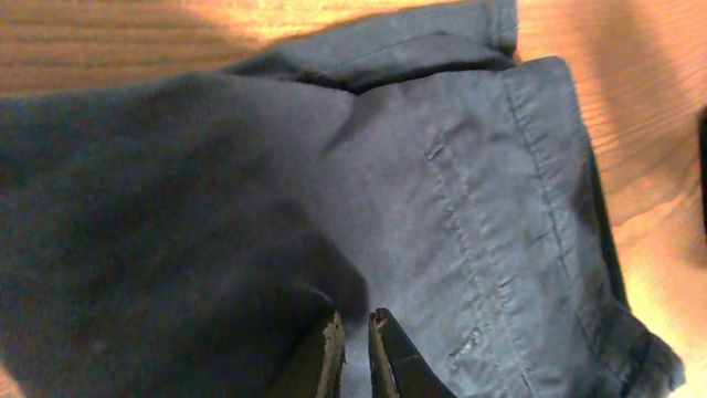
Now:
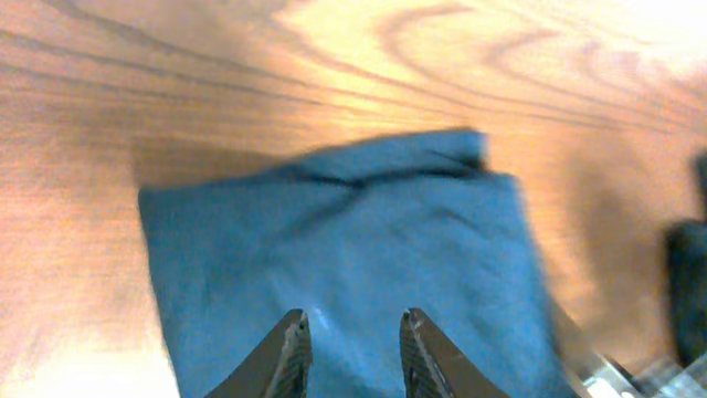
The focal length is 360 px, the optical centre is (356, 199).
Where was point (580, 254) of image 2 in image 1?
[625, 158]
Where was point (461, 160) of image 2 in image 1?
[484, 46]
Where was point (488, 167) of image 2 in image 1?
[519, 54]
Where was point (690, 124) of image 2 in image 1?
out of view
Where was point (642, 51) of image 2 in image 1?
out of view
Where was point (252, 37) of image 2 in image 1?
out of view
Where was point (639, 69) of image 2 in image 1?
out of view
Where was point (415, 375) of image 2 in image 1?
on the gripper
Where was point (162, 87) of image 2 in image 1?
out of view
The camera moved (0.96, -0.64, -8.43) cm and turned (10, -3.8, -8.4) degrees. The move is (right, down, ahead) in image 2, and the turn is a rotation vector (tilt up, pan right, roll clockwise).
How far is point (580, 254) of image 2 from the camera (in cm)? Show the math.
In image 1: (625, 158)
Lens distortion: small
Corrected for the turn = (625, 158) rotated by (-10, 3.8, 8.4) degrees = (664, 264)
Disparity in x = 664 - 580 = 84 px
Pixels from centre = 664 - 356 = 308 px
Depth = (focal length × move right - pixels from centre × move ahead) / disparity = (360 × 0.96 - 308 × (-8.43)) / 84 = (345.6 - (-2596.44)) / 84 = 2942.04 / 84 = 35.0 cm
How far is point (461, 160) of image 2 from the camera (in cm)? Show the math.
In image 1: (484, 46)
Lens distortion: small
Corrected for the turn = (484, 46) rotated by (-10, 3.8, 8.4) degrees = (520, 134)
Disparity in x = 520 - 461 = 59 px
Pixels from centre = 520 - 356 = 164 px
Depth = (focal length × move right - pixels from centre × move ahead) / disparity = (360 × 0.96 - 164 × (-8.43)) / 59 = (345.6 - (-1382.52)) / 59 = 1728.12 / 59 = 29.3 cm
